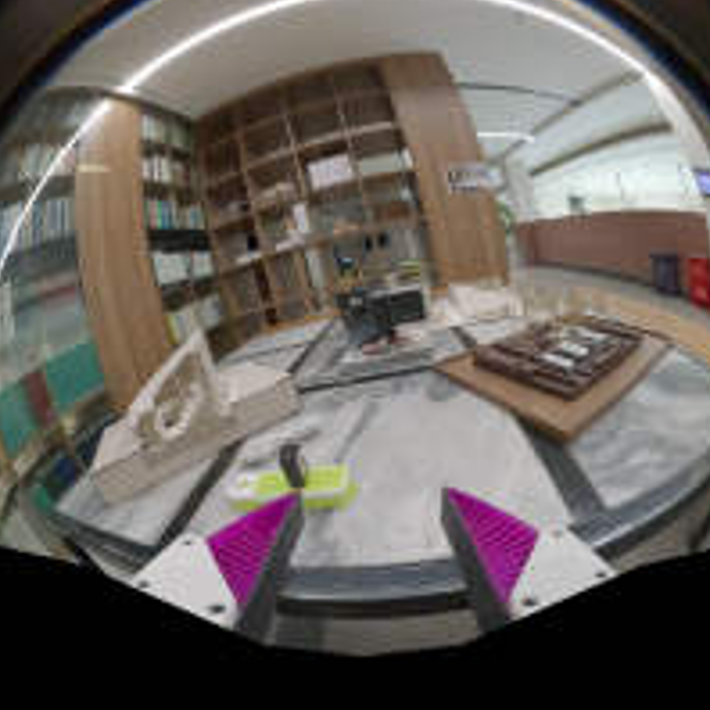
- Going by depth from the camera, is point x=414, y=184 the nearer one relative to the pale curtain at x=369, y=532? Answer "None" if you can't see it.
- None
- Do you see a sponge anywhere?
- No.
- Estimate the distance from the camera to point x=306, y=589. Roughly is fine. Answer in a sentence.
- Point x=306, y=589 sits about 0.3 m away.
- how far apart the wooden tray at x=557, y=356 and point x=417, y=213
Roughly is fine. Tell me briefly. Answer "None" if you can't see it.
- 3.0 m
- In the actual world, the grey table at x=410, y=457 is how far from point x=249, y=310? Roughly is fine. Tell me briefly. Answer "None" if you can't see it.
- 3.4 m
